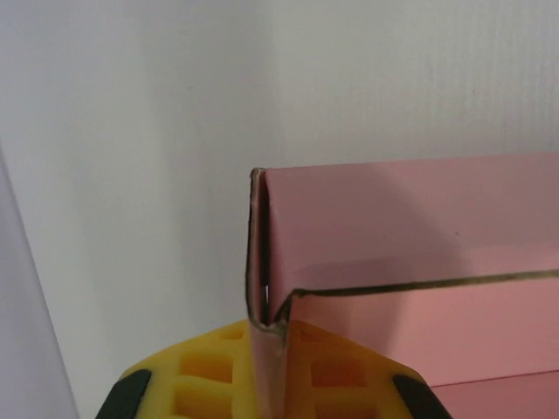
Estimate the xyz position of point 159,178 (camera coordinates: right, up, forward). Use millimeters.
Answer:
(-91, 24, 265)

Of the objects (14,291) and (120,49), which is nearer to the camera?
(120,49)

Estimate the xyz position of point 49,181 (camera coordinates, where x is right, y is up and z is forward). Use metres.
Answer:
(-0.225, 0.028, 0.336)

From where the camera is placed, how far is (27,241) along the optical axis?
1.349 feet

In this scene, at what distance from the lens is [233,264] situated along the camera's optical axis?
253 mm

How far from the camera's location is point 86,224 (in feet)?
1.08

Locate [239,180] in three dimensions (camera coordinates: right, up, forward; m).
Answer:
(-0.025, 0.020, 0.230)

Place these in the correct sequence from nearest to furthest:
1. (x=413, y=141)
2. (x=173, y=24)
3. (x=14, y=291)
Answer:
1. (x=413, y=141)
2. (x=173, y=24)
3. (x=14, y=291)

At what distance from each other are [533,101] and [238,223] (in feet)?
0.58

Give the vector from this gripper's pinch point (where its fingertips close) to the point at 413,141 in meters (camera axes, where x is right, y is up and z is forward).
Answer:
(0.068, 0.069, 0.081)

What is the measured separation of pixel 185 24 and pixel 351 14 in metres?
0.11

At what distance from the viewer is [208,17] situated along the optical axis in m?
0.21

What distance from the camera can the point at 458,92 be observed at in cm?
15.9

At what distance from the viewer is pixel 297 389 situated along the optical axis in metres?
0.06

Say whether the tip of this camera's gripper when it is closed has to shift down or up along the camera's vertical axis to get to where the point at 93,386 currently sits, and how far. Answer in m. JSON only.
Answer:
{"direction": "down", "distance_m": 0.182}

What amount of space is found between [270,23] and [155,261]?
0.21m

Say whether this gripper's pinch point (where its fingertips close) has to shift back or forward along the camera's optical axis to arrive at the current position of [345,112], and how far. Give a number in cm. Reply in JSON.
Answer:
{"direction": "forward", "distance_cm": 9.3}

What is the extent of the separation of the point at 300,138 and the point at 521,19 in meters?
0.11

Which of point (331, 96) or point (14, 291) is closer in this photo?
point (331, 96)

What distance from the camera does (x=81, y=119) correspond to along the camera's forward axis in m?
0.29

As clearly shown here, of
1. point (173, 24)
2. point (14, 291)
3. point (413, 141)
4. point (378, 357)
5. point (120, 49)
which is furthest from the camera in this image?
point (14, 291)

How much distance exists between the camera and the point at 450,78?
6.26 inches

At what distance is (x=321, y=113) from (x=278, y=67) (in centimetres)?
3.7

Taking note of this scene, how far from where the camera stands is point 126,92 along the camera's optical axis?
0.840 feet

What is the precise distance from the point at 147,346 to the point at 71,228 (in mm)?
140

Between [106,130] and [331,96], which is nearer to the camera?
[331,96]

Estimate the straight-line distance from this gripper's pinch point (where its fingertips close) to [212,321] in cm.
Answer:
20.5
